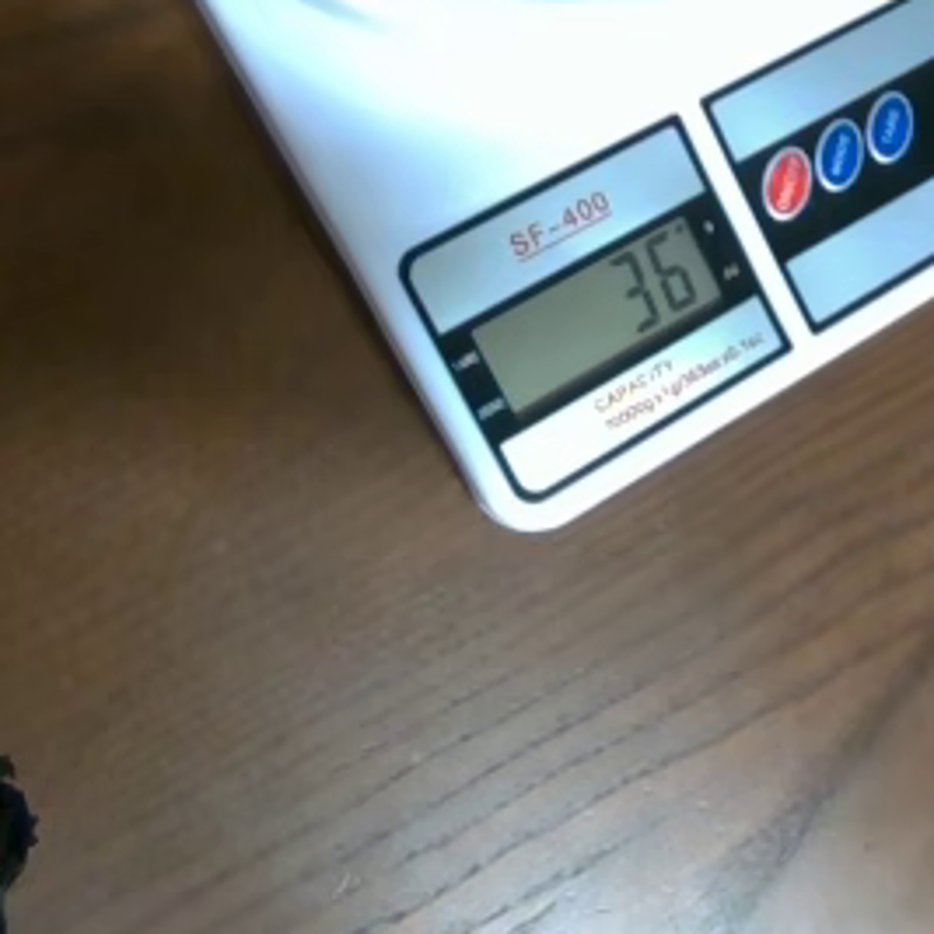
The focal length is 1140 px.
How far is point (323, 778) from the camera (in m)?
0.22
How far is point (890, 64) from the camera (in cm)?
24.9
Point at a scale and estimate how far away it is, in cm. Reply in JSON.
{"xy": [652, 187], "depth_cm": 23.2}
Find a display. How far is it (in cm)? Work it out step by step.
Position in the image: (645, 292)
Edge pixels: (490, 370), (700, 259)
Span in pixels = √((700 − 490)² + (370 − 259)²) = 238 px
Actual span ≈ 5.0 cm
Depth = focal length × actual span / span in pixels = 1140 × 5.0 / 238 = 23.9 cm
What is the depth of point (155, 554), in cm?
21.9
